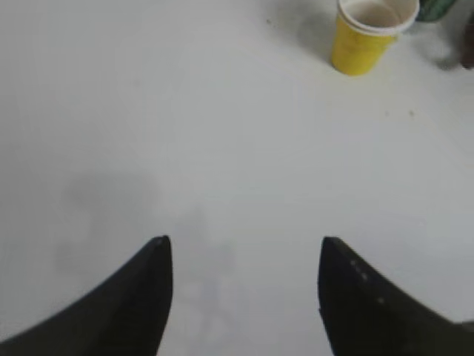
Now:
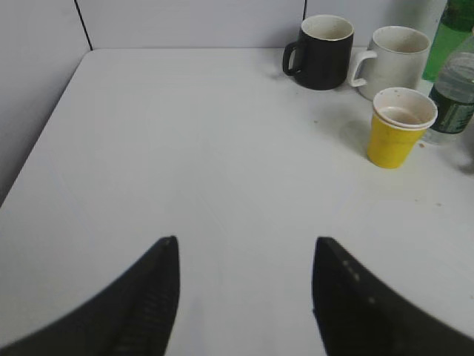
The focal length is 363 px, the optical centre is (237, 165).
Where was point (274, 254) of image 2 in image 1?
[236, 207]
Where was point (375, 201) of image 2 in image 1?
[343, 122]
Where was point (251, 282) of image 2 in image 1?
[214, 244]
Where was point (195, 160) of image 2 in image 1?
[127, 100]
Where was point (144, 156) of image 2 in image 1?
[62, 104]
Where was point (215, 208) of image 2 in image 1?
[161, 162]
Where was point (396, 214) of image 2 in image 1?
[366, 135]
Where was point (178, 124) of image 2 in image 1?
[96, 50]
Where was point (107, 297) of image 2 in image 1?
on the gripper
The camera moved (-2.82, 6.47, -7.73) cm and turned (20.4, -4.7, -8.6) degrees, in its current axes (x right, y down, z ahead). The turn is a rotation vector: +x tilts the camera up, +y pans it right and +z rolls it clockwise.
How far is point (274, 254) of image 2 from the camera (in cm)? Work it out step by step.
Match in image 1: (236, 207)
Lens distortion: small
With the camera's turn undone = (236, 207) rotated by (-20.4, 4.7, 8.6) degrees = (250, 351)
Shift in y = 351 - 254 = 97 px
Pixels from centre = 351 - 165 = 186 px
Depth = (focal length * move down - pixels from centre * move ahead) / shift = (363 * 6.47 - 186 * (-7.73)) / 97 = (2348.61 - (-1437.78)) / 97 = 3786.39 / 97 = 39.0 cm
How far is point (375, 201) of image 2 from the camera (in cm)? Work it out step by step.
Match in image 1: (343, 122)
Lens distortion: small
With the camera's turn undone = (343, 122) rotated by (-20.4, 4.7, 8.6) degrees = (376, 273)
Shift in y = 273 - 201 = 72 px
Pixels from centre = 273 - 165 = 108 px
Depth = (focal length * move down - pixels from centre * move ahead) / shift = (363 * 6.47 - 108 * (-7.73)) / 72 = (2348.61 - (-834.84)) / 72 = 3183.45 / 72 = 44.2 cm
